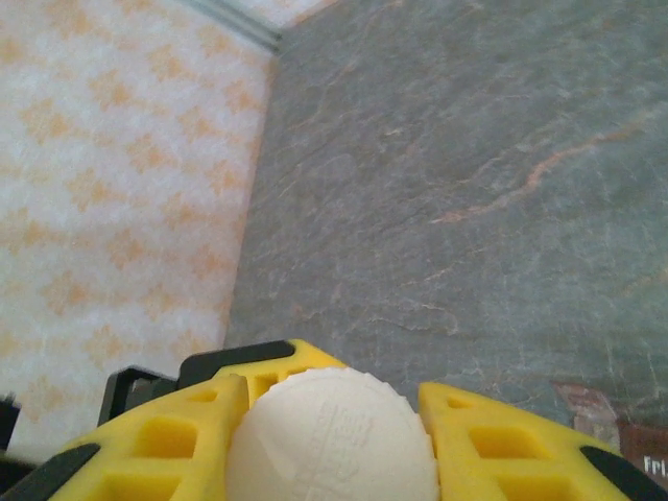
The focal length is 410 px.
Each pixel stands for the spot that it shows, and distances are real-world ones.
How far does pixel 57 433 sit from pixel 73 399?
1.84 inches

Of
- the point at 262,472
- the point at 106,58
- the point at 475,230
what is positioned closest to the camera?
the point at 262,472

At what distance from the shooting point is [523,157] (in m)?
0.330

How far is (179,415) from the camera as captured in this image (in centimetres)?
7.2

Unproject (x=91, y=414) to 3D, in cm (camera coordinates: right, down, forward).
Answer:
(-35.1, 23.9, 57.5)

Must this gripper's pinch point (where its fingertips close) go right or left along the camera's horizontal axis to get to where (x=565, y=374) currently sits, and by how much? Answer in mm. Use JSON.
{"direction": "right", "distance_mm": 157}

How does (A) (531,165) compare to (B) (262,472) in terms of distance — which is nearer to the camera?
(B) (262,472)

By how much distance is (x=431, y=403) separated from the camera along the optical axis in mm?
79

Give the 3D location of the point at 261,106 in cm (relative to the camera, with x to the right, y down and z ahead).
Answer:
(-13.7, -25.0, 72.6)

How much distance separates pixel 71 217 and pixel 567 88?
1.946 feet

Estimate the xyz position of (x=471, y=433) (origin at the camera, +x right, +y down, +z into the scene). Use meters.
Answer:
(0.022, 0.031, 0.068)

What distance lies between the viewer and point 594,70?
0.986ft

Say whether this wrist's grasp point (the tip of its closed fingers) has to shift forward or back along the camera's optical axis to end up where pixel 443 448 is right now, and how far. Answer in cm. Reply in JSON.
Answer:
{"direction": "back", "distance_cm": 2.3}

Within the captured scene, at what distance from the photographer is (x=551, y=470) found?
0.058m

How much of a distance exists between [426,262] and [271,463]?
0.323 m

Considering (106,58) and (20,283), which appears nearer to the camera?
(20,283)

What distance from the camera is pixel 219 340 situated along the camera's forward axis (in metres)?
0.693

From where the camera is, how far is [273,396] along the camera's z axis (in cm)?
8.2

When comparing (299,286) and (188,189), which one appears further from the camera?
(188,189)

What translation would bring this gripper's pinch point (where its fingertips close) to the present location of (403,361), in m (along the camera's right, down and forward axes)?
(0.061, 0.072, 0.288)

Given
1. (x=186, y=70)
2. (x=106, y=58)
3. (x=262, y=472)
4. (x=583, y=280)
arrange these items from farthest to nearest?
(x=186, y=70)
(x=106, y=58)
(x=583, y=280)
(x=262, y=472)

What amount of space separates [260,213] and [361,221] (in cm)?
22.4

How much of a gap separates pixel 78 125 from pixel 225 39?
277 mm

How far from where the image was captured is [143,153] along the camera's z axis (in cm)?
60.3

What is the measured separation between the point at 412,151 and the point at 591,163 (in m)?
0.170

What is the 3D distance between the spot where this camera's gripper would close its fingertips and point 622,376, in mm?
246

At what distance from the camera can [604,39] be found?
0.980 feet
